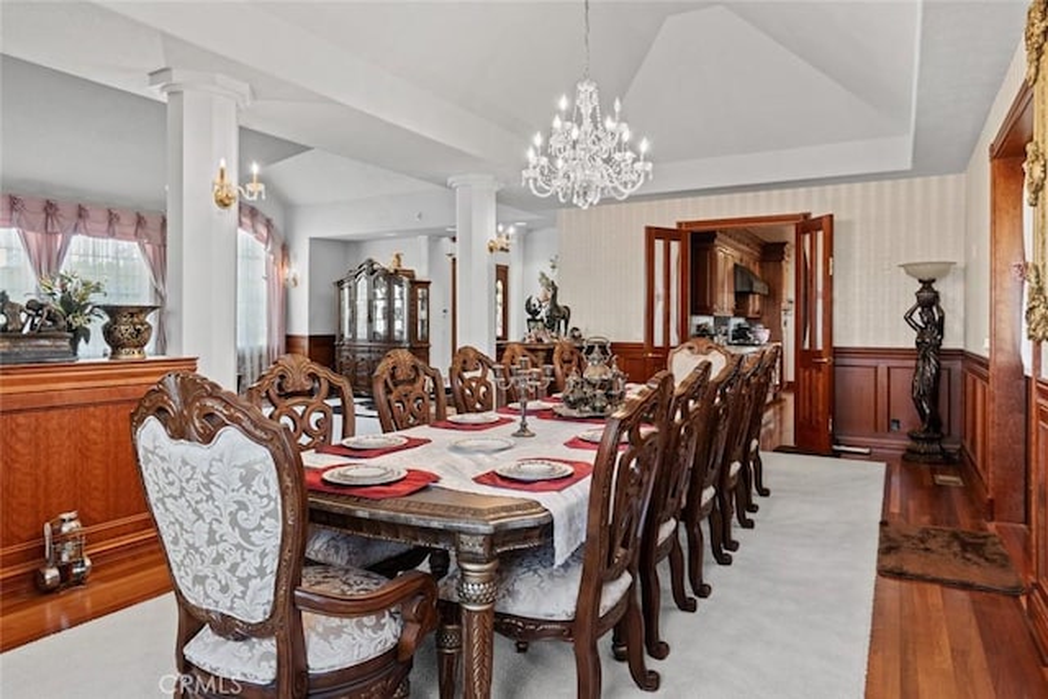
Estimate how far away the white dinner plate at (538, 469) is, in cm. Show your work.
Edges: (493, 470), (574, 470)
Real size ≈ 24.5 cm
Size in the image = 574 - 493 = 81 px
Focal length ≈ 680 px
Distance from the camera = focal length · real size / size in the image = 680 · 24.5 / 81 = 205.7 cm
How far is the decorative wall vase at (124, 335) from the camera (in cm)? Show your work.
Edges: (97, 307), (159, 307)
Real size ≈ 32.1 cm
Size in the image = 159 - 97 = 62 px
Distance from the camera = focal length · real size / size in the image = 680 · 32.1 / 62 = 352.1 cm
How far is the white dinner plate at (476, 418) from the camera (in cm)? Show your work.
Edges: (446, 419), (500, 416)
Real size ≈ 24.8 cm
Size in the image = √((500 - 446)² + (419 - 416)²) = 54 px
Distance from the camera = focal length · real size / size in the image = 680 · 24.8 / 54 = 312.3 cm
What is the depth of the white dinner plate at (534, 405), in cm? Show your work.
Edges: (506, 405), (556, 405)
Real size ≈ 28.1 cm
Size in the image = 556 - 506 = 50 px
Distance from the camera = focal length · real size / size in the image = 680 · 28.1 / 50 = 382.2 cm
